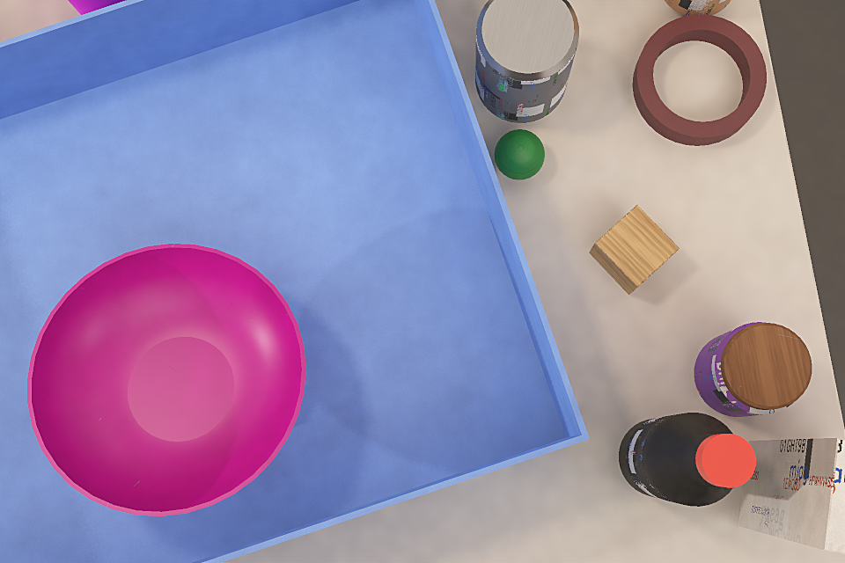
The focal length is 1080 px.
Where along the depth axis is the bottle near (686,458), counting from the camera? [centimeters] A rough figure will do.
65

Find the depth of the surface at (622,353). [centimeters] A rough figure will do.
85

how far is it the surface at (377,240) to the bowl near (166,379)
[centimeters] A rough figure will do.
20

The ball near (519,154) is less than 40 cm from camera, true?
no

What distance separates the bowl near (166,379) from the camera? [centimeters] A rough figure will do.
80

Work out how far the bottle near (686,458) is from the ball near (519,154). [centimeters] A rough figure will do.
29

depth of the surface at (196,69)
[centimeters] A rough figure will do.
90

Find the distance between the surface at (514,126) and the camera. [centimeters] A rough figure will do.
88

